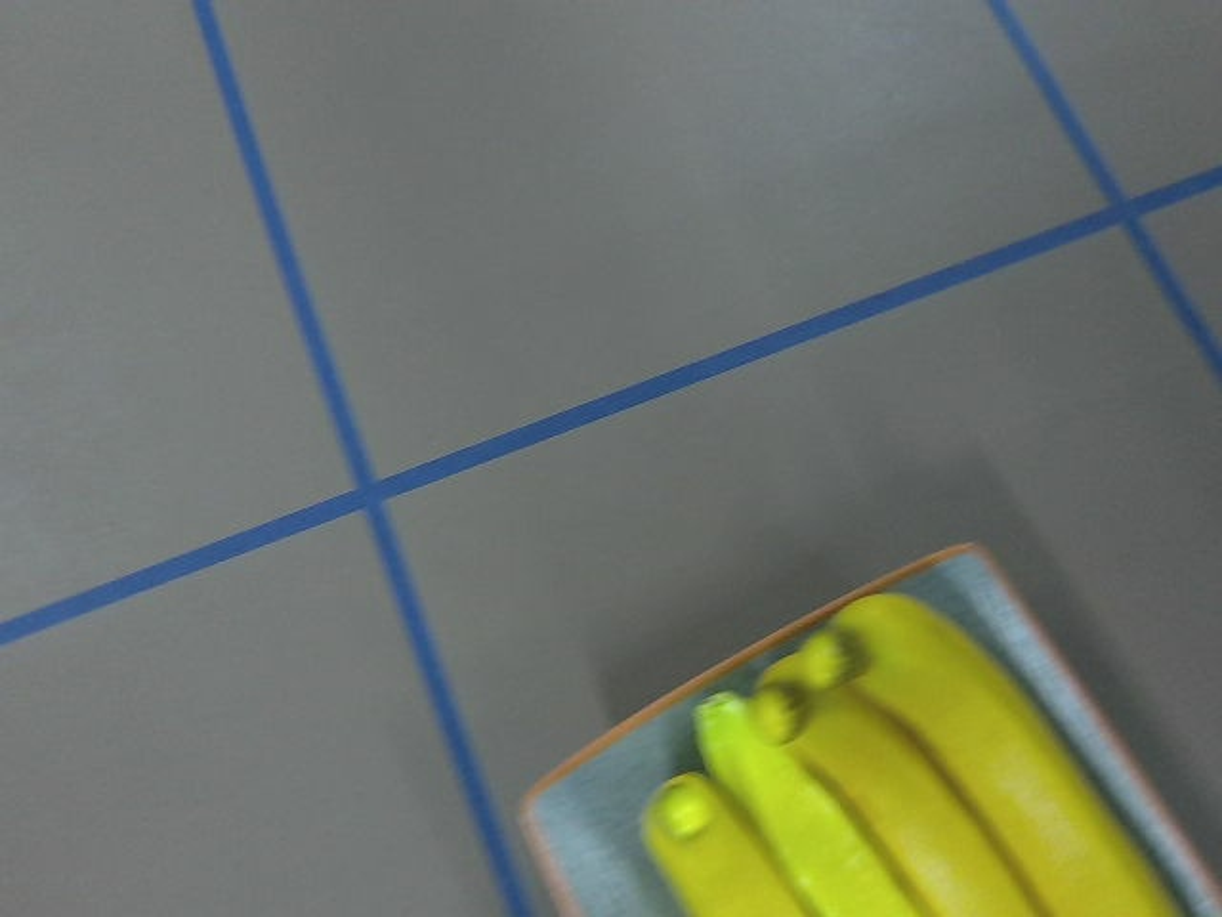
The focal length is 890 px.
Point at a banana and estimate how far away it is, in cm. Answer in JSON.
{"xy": [833, 730], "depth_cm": 30.7}
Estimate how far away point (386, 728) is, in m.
0.394
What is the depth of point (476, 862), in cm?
38.0
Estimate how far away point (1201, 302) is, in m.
0.439
